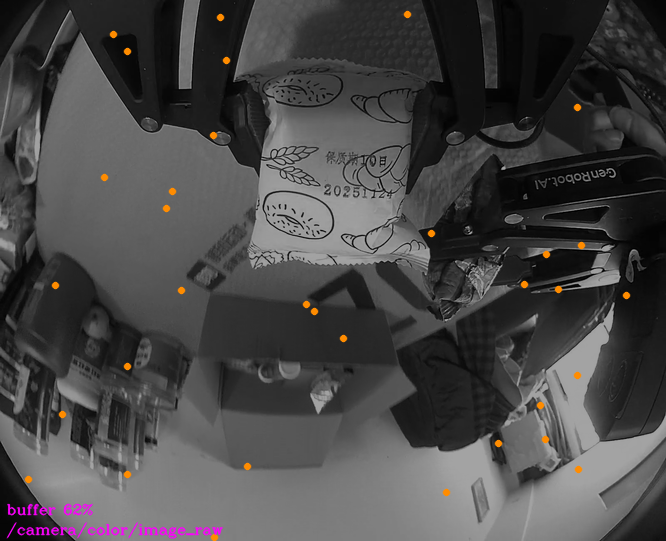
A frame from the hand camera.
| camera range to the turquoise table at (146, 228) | 8 inches. |
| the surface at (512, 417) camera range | 60 inches. |
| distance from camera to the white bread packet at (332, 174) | 3 inches. |
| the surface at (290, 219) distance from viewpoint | 4 inches. |
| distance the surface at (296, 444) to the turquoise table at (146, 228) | 19 inches. |
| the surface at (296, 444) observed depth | 17 inches. |
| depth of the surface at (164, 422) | 15 inches. |
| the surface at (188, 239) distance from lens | 9 inches. |
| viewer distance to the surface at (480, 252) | 4 inches. |
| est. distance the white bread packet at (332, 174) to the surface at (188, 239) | 8 inches. |
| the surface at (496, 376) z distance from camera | 26 inches. |
